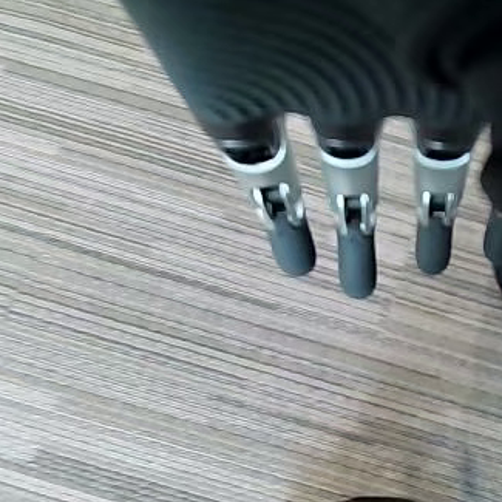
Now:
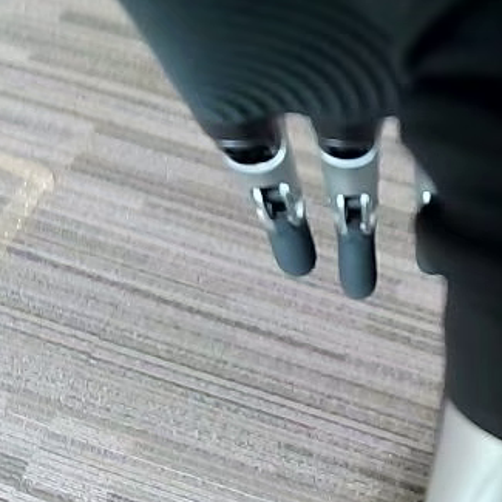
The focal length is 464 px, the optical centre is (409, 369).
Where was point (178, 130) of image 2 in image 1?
[92, 67]
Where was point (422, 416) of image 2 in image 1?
[357, 364]
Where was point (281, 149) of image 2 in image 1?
on the gripper
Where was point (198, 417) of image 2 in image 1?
[125, 371]
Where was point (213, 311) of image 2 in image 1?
[137, 261]
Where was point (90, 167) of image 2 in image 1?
out of view
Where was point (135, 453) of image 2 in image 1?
[60, 408]
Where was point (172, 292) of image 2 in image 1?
[92, 242]
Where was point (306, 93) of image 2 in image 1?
on the gripper
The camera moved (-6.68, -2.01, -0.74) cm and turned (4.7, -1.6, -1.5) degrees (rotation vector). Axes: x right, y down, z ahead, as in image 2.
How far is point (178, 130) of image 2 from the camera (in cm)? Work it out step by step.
Same point in image 1: (92, 67)
Lens distortion: small
With the camera's turn undone = (92, 67) rotated by (-4.7, 1.6, 1.5) degrees = (132, 116)
Parallax in x = 132 - 178 = -46 px
Pixels from centre = 132 - 409 = -277 px
Depth = (focal length × move right - pixels from centre × move ahead) / parallax = (464 × (-6.68) - (-277) × (-0.74)) / (-46) = (-3099.52 - 204.98) / (-46) = -3304.5 / (-46) = 71.8 cm
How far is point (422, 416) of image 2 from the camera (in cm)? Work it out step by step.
Same point in image 1: (357, 364)
Lens distortion: small
With the camera's turn undone = (357, 364) rotated by (-4.7, 1.6, 1.5) degrees = (370, 401)
Parallax in x = 370 - 422 = -52 px
Pixels from centre = 370 - 409 = -39 px
Depth = (focal length × move right - pixels from centre × move ahead) / parallax = (464 × (-6.68) - (-39) × (-0.74)) / (-52) = (-3099.52 - 28.86) / (-52) = -3128.38 / (-52) = 60.2 cm
